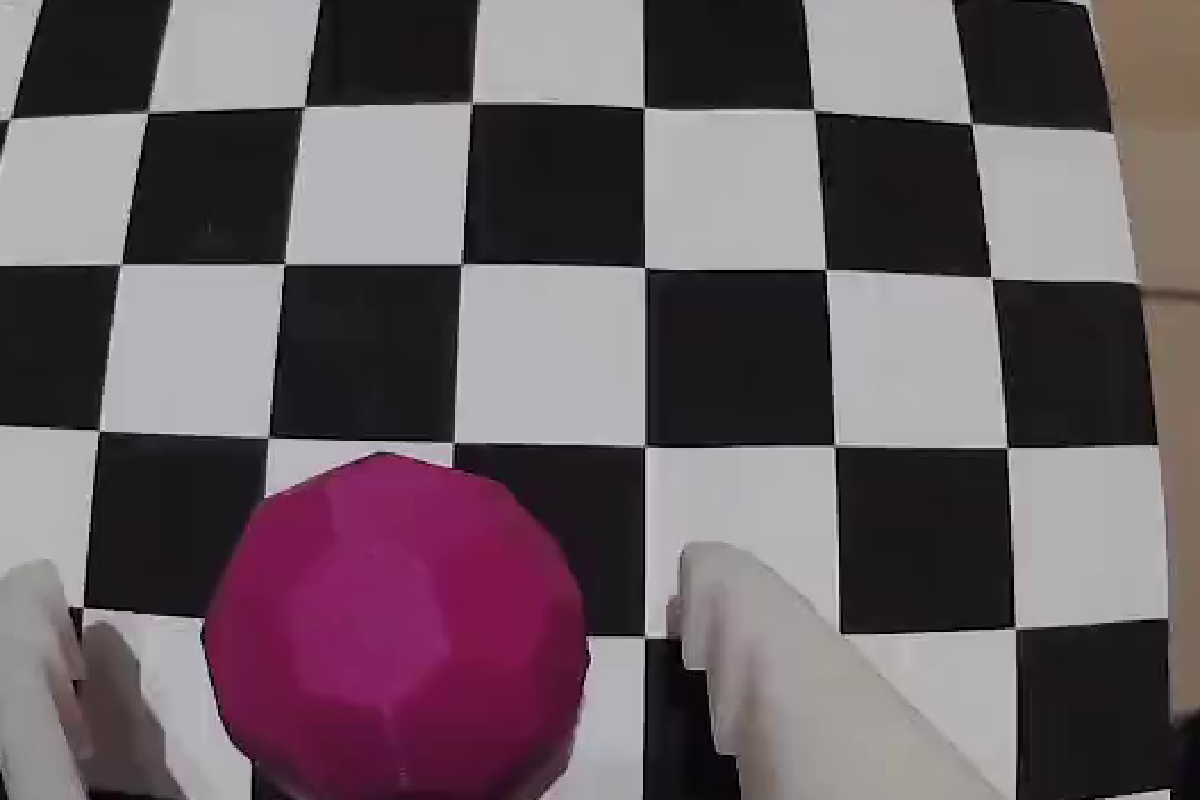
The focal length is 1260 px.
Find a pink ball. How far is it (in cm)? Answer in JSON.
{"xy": [398, 632], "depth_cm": 9.6}
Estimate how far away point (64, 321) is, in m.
0.134
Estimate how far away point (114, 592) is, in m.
0.125
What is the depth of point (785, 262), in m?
0.138
